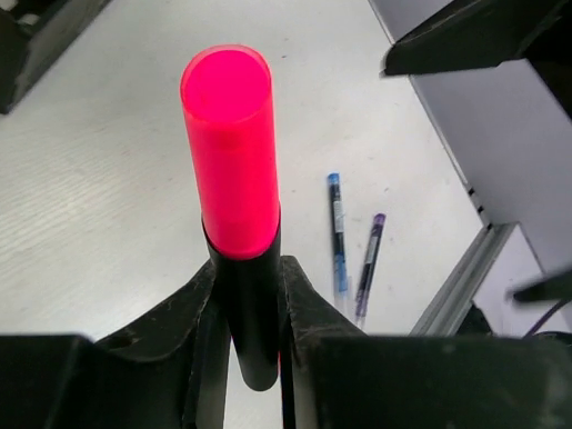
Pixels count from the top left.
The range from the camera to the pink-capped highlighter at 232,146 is 7 centimeters.
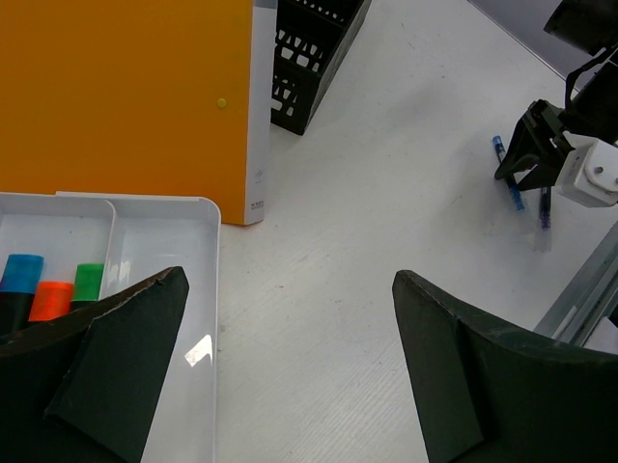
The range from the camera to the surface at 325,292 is 37 centimeters.
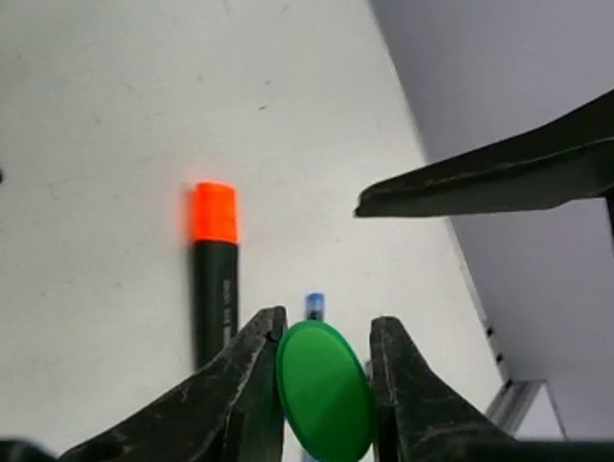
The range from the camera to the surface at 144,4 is 38 centimeters.
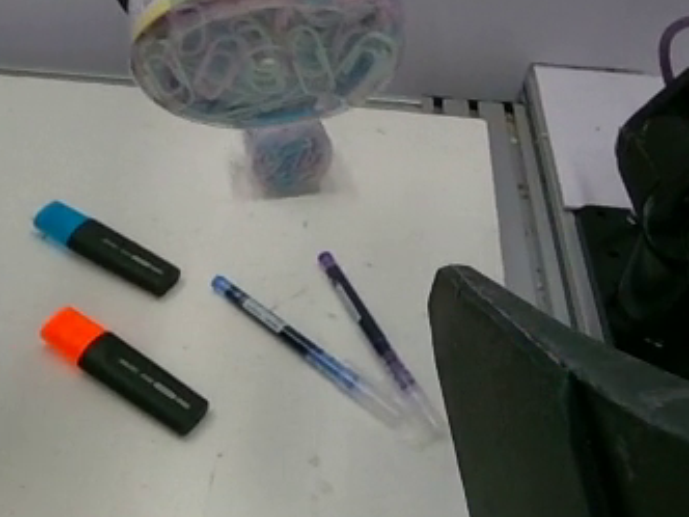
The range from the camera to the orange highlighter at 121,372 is 43 centimeters.
